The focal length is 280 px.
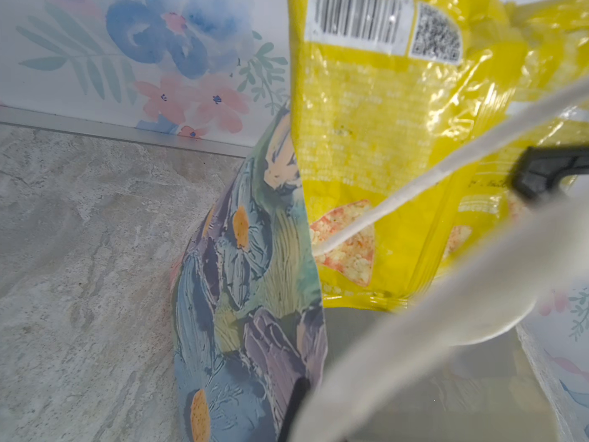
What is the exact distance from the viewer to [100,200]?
0.338 metres

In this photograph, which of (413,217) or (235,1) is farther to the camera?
(235,1)

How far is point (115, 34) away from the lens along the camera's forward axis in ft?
1.058

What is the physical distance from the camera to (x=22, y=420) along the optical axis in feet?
0.764

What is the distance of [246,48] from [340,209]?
1.062 ft

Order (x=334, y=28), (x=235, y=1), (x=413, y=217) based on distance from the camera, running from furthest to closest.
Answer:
1. (x=235, y=1)
2. (x=413, y=217)
3. (x=334, y=28)

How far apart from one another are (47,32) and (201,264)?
313 millimetres

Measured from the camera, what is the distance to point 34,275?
0.920 feet

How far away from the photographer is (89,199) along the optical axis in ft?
1.093

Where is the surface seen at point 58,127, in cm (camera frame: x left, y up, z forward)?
(27.5, 10.2, 35.6)

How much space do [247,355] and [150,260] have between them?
0.253m

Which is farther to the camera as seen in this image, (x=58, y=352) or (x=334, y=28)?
(x=58, y=352)

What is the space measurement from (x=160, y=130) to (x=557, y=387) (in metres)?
0.953

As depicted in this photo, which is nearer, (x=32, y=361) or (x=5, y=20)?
(x=32, y=361)

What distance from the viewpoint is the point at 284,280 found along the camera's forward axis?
0.099 m

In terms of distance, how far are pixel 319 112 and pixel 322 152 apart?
0.045 ft

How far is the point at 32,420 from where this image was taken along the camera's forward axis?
235mm

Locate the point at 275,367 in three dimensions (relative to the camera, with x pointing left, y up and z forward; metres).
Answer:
(0.007, -0.051, 0.104)

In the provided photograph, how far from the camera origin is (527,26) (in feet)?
0.342

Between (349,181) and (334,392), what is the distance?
0.072 meters

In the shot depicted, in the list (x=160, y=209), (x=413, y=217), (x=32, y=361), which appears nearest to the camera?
(x=413, y=217)

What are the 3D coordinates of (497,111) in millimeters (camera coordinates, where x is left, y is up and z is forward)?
(-80, 40, 105)

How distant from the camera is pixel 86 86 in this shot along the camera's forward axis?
1.181 ft
